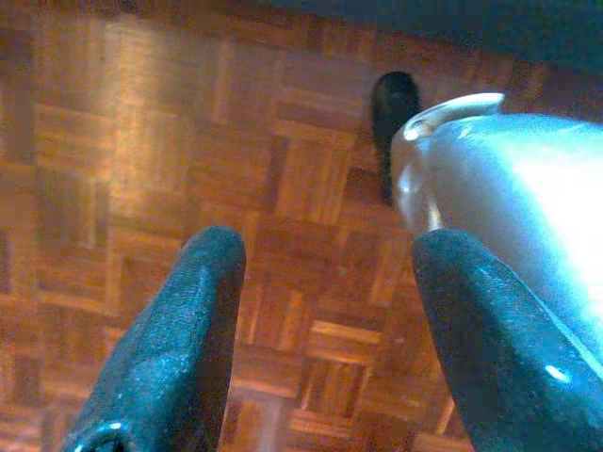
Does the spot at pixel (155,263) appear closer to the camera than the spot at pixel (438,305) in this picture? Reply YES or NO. NO
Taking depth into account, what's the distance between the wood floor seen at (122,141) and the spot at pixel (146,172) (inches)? 2.4 in
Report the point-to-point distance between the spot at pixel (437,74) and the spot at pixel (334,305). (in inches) 16.9 in
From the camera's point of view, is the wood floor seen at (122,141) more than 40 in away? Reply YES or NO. NO
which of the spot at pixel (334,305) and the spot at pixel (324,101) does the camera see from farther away The spot at pixel (334,305)
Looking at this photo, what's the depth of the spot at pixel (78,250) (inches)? 27.0 in
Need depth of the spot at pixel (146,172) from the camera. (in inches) 25.2 in
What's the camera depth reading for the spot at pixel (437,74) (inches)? 23.0 in
